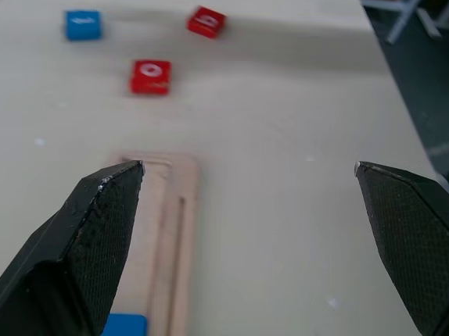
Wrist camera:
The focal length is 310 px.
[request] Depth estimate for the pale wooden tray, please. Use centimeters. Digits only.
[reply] 15.7
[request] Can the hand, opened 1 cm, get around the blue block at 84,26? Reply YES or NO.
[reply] NO
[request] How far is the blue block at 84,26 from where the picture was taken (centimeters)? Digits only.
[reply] 25.8
